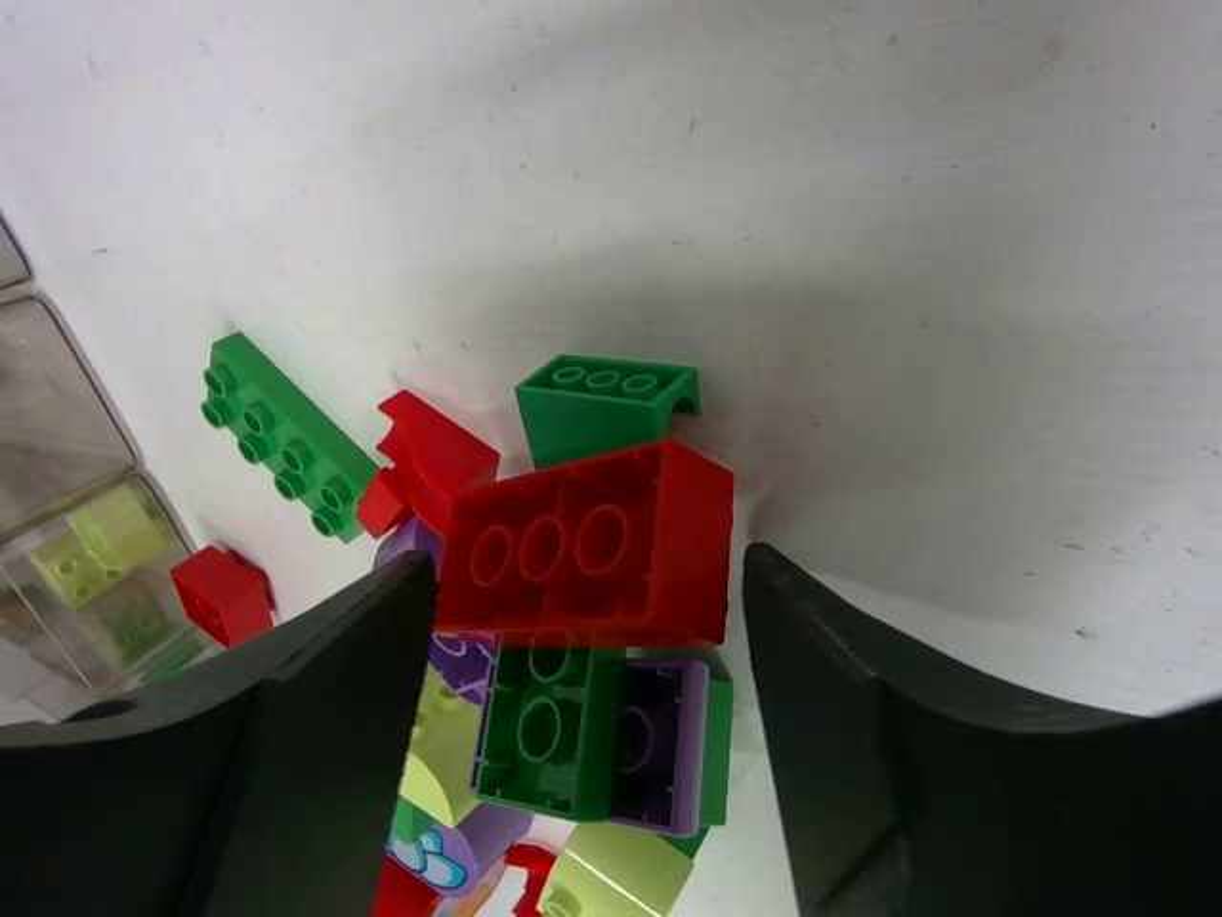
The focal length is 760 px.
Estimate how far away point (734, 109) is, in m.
0.111
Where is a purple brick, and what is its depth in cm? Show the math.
Position in the image: (655, 791)
Endpoints: (653, 830), (666, 660)
Size in the image = sqrt((666 - 653)^2 + (830 - 660)^2) = 170 px
True size ≈ 3.1 cm
Distance = focal length * true size / size in the image = 760 * 3.1 / 170 = 13.9 cm
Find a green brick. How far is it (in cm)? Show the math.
Position in the image: (319, 469)
Endpoints: (211, 364), (354, 505)
Size in the image = sqrt((354 - 211)^2 + (505 - 364)^2) = 201 px
True size ≈ 5.8 cm
Distance = focal length * true size / size in the image = 760 * 5.8 / 201 = 21.9 cm
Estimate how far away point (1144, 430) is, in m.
0.103
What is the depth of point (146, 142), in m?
0.195
